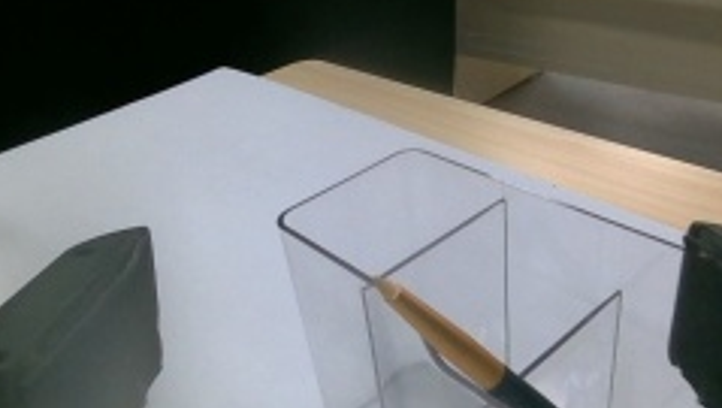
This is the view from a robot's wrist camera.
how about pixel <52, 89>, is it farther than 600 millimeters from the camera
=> Yes.
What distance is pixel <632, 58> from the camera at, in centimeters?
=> 148.4 centimeters.
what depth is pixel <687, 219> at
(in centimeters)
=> 37.0 centimeters.
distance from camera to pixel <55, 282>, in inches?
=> 3.0 inches.
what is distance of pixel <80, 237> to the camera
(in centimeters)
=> 40.6 centimeters.
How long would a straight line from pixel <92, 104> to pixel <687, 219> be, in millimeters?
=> 772 millimeters.
